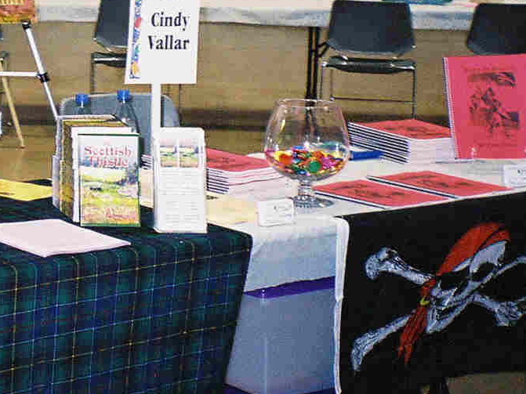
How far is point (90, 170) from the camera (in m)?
2.40
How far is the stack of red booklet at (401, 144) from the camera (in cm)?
308.8
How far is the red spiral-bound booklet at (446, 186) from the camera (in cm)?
277.3
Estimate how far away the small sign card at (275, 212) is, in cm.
236.3
